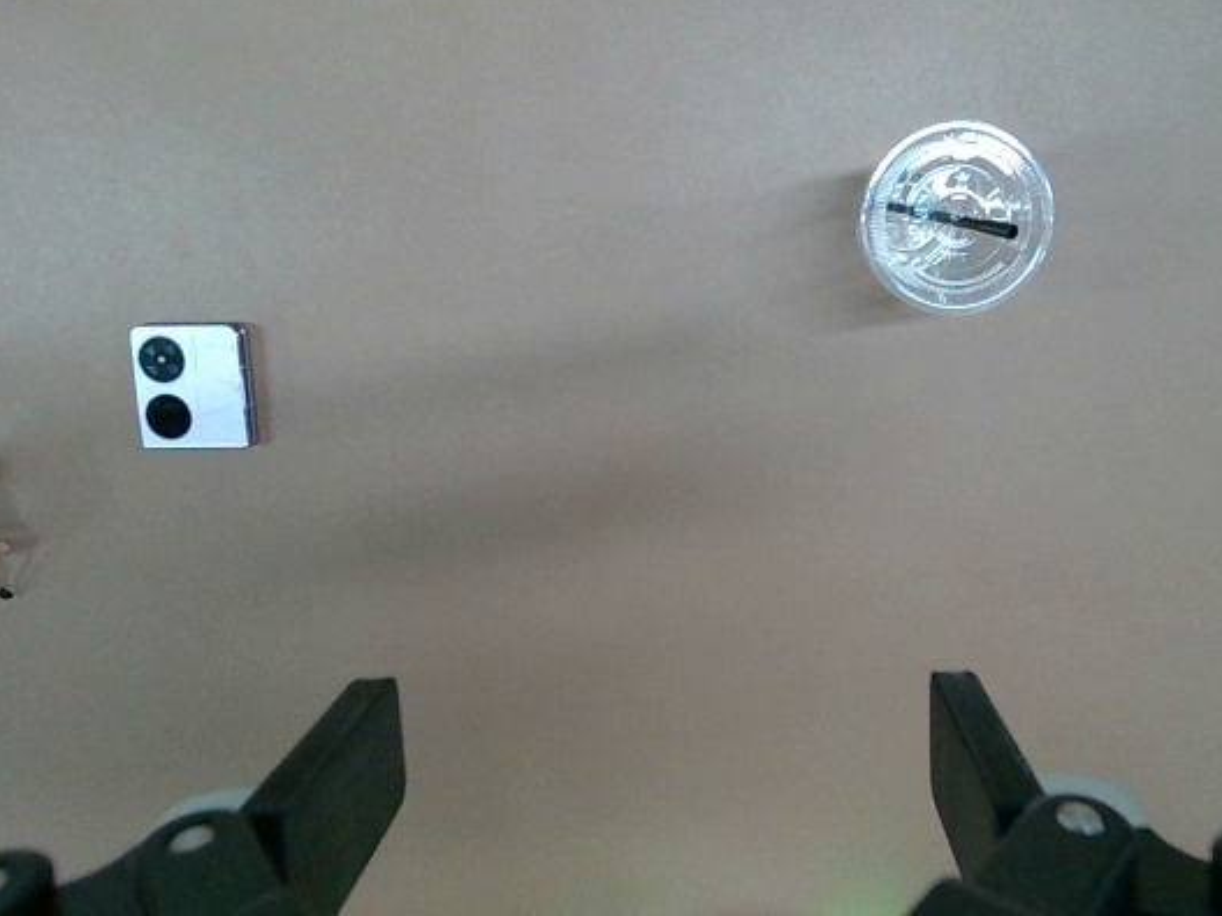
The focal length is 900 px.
Is the phone less than 6 cm in width?
no
Right or left: which way would the phone need to move to be horizontally centred in the frame?
right
